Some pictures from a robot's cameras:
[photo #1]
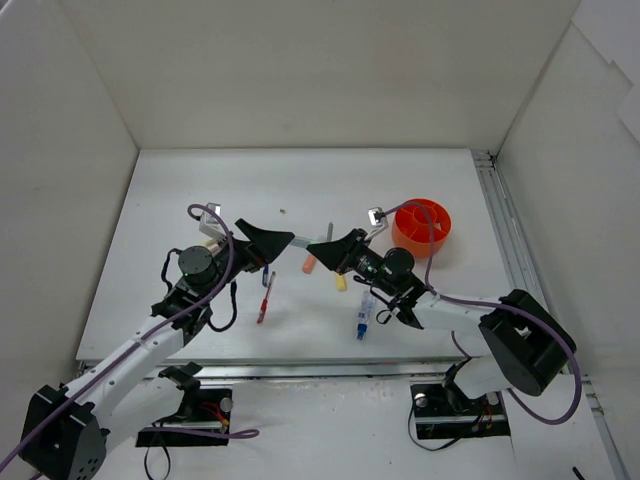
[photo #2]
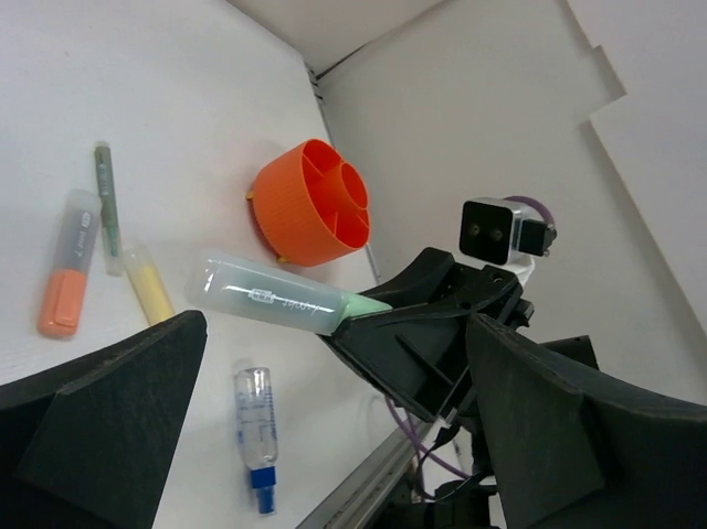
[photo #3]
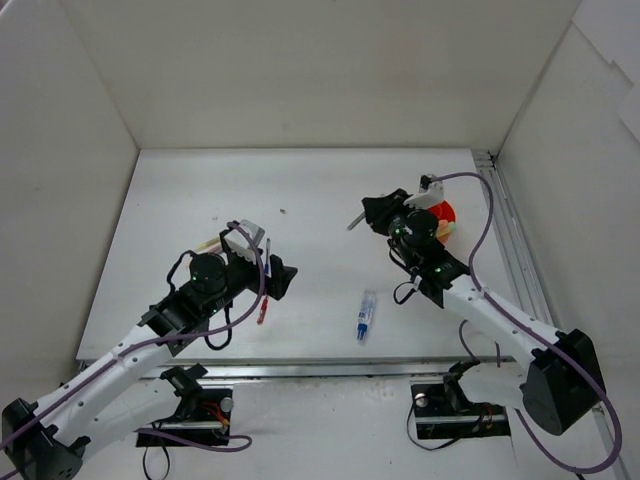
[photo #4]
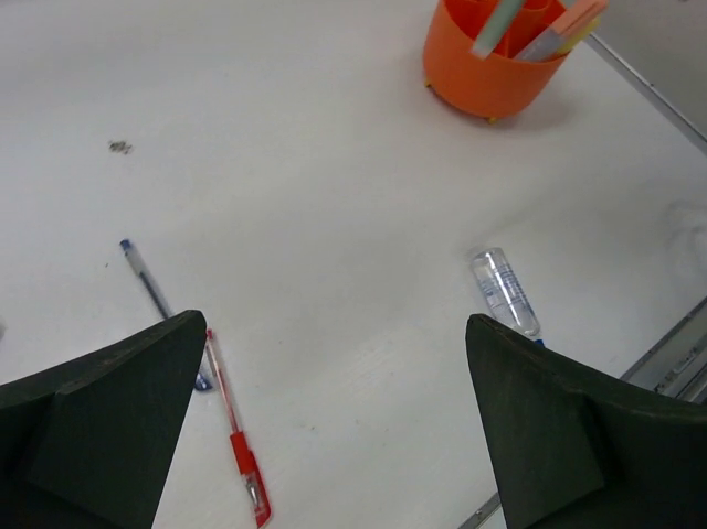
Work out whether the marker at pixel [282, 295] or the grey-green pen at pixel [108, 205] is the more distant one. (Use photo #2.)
The grey-green pen.

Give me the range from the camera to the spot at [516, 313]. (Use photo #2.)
25.7 centimeters.

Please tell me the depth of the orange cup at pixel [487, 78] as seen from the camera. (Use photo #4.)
43.2 centimeters.

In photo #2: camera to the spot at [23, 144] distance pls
31.9 centimeters.

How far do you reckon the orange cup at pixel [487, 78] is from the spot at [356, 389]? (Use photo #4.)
33.2 centimeters.

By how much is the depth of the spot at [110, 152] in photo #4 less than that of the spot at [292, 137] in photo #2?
28.3 centimeters.

